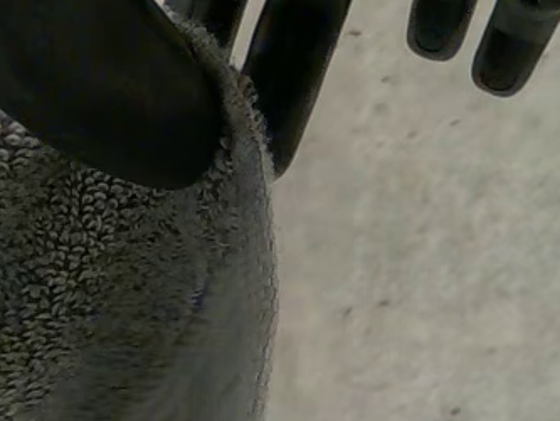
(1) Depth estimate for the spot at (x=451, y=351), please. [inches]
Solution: ~24.4 in
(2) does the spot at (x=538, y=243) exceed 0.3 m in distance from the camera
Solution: yes
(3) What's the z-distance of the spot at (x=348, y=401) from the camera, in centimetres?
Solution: ~65.6 cm
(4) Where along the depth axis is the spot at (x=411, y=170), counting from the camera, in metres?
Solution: ~0.636 m
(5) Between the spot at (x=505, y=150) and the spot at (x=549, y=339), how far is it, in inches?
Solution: ~6.7 in
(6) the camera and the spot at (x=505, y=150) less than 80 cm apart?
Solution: yes
